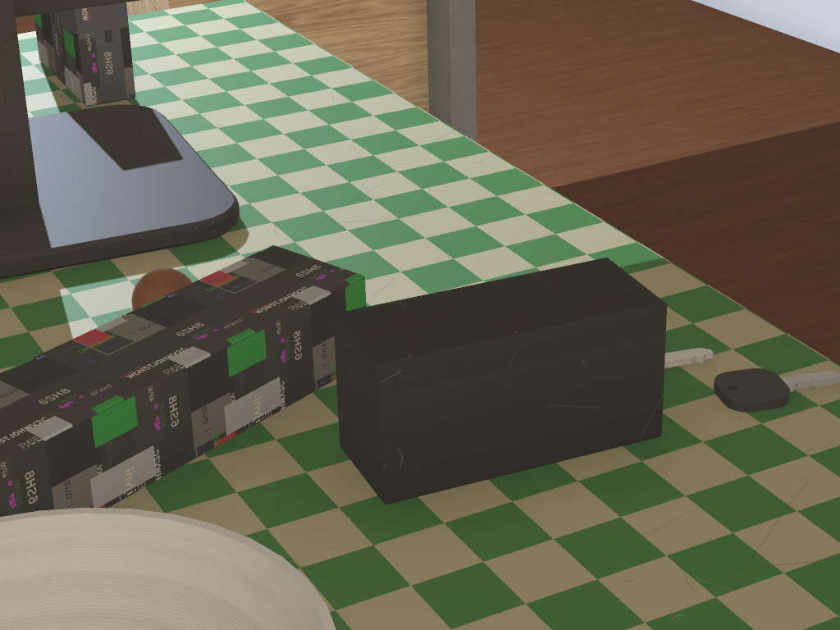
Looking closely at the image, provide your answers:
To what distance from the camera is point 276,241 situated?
0.766m

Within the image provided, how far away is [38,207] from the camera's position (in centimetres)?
78.2

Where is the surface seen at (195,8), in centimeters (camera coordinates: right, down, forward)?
(-13.8, -18.9, 108.8)

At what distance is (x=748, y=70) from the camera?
11.586 feet

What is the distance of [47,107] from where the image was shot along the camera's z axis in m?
0.930

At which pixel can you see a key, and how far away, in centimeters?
(764,388), 63.0 centimeters

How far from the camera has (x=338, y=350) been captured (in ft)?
1.925

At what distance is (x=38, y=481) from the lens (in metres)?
0.548

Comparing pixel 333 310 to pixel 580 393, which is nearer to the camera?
pixel 580 393

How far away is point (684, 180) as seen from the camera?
3017mm

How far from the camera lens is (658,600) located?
20.58 inches

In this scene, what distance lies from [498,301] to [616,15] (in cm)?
339.0

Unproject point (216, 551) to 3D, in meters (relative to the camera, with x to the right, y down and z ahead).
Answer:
(-0.057, 0.067, 0.497)

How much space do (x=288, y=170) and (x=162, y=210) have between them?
0.087 metres

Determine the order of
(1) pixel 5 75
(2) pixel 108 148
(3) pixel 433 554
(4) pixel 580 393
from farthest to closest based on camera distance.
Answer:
(2) pixel 108 148 → (1) pixel 5 75 → (4) pixel 580 393 → (3) pixel 433 554

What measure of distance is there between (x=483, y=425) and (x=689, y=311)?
0.152m

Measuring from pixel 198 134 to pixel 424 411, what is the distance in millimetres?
365

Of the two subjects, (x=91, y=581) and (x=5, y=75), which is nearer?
(x=91, y=581)
